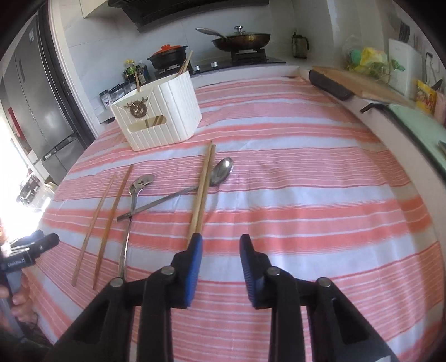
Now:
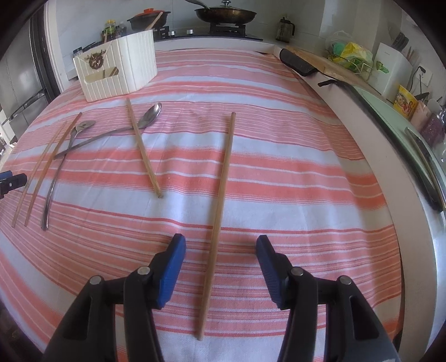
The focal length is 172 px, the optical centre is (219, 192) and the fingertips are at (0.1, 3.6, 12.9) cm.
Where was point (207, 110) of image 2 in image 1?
[274, 160]
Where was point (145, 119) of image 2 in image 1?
[216, 175]
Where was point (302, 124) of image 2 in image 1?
[358, 160]
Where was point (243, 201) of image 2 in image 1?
[330, 253]
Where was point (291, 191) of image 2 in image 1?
[364, 235]
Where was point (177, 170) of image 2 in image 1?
[271, 233]
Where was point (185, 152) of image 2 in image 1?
[272, 212]
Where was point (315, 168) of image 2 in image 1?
[378, 207]
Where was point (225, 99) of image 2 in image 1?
[285, 144]
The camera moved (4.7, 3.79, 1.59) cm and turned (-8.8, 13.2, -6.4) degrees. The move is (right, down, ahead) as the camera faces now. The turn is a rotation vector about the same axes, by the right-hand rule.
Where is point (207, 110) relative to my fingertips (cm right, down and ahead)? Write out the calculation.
Same point in image 1: (274, 160)
Lens distortion: too large to triangulate
Estimated depth ≈ 21.5 cm
Right of the camera ≈ -1.7 cm
Down from the camera ≈ -11.2 cm
Offset = (right, down, depth) - fingertips = (-1.7, -11.2, 21.5) - (0.1, 3.6, 12.9) = (-1.8, -14.8, 8.6) cm
Between the fingers? no
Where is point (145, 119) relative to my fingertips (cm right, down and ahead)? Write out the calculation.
Same point in image 1: (216, 175)
Lens distortion: too large to triangulate
Estimated depth ≈ 18.9 cm
Right of the camera ≈ -9.5 cm
Down from the camera ≈ -9.4 cm
Offset = (right, down, depth) - fingertips = (-9.5, -9.4, 18.9) - (0.1, 3.6, 12.9) = (-9.6, -13.0, 6.0) cm
Between the fingers? no
